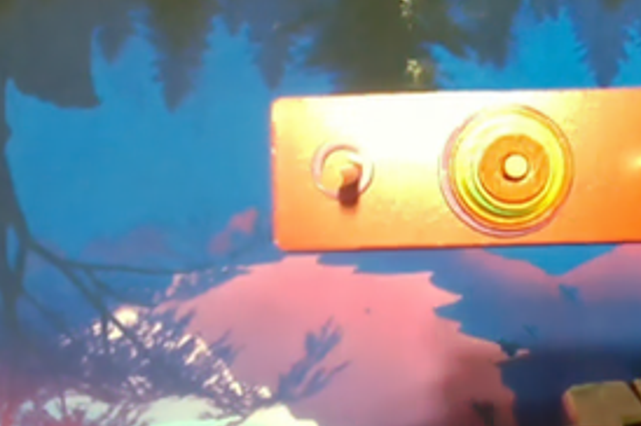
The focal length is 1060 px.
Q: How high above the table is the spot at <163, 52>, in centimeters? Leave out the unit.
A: 0.0
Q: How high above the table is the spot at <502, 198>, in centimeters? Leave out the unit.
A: 5.3
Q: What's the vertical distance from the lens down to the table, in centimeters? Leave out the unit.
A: 41.5
